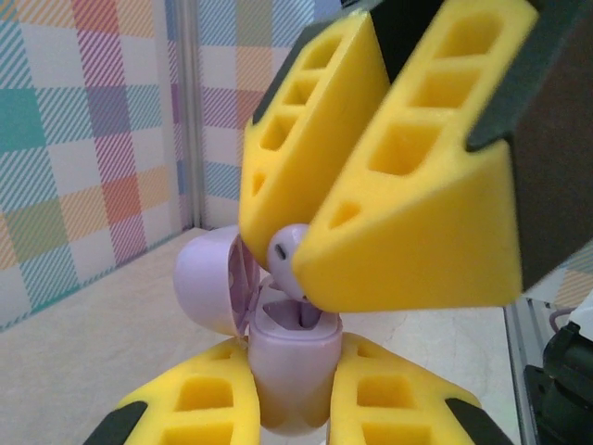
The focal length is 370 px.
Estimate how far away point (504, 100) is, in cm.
5.0
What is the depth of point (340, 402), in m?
0.06
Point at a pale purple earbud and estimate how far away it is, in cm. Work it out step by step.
Location: (284, 243)
Endpoints: (286, 293), (288, 226)
Size in pixels = sqrt((288 - 286)^2 + (293 - 226)^2) = 67 px
Physical size: about 1.4 cm
Depth = focal length * physical size / size in pixels = 370 * 1.4 / 67 = 7.7 cm
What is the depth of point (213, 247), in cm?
7.3
